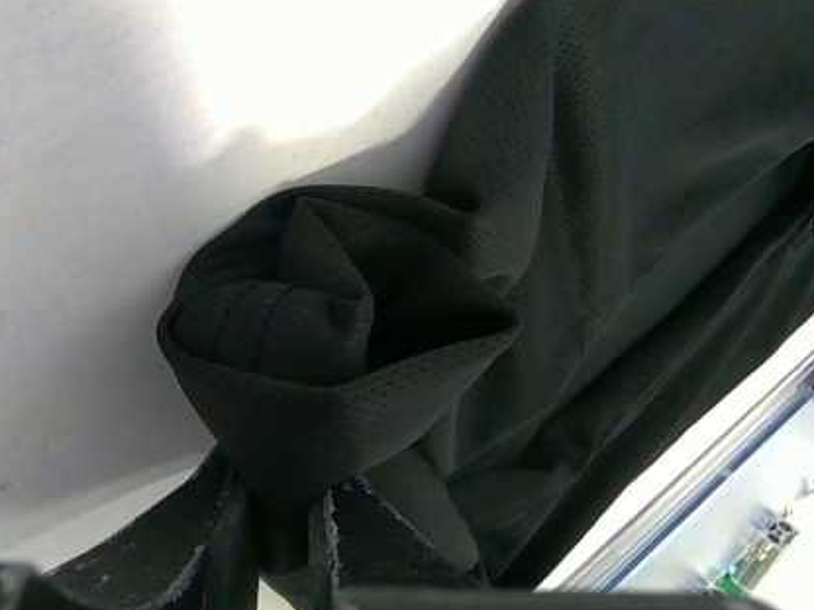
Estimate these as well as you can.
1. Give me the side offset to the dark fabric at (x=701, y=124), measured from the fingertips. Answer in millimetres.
That's 97 mm to the right.
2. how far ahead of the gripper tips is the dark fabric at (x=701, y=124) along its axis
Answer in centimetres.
That'd be 7.8 cm.
